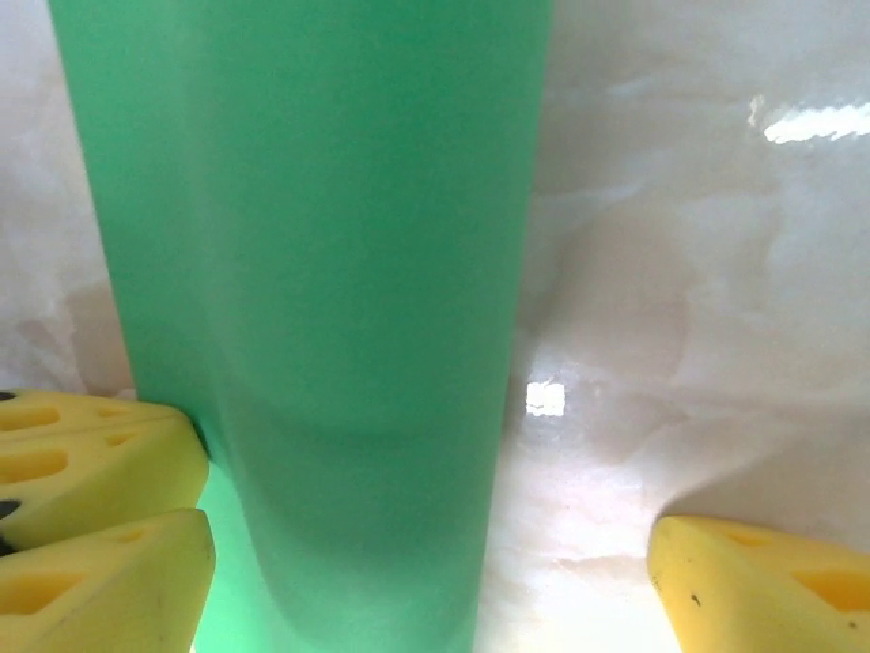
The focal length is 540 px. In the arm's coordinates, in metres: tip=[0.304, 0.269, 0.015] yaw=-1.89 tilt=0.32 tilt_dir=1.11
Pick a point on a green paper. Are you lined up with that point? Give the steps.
Green paper: pixel (309, 166)
Where the gripper would land: (439, 534)
Error right in the picture ~ -0.010 m
Error up in the picture ~ 0.063 m
Picture right, in the arm's axes = (cos(yaw), sin(yaw)) = (cos(-1.89), sin(-1.89)) = (-0.314, -0.949)
Picture up, in the arm's axes = (-sin(yaw), cos(yaw)) = (0.949, -0.314)
Move = error right * picture right + error up * picture up = -0.010 * (-0.314, -0.949) + 0.063 * (0.949, -0.314) = (0.063, -0.010) m
Goal = tip + move = (0.304, 0.269) + (0.063, -0.010) = (0.367, 0.259) m
Distance to move = sqrt(0.063**2 + (-0.010)**2) = 0.064 m
Lined up (within 0.02 m)? 0.064 >= 0.02, so no
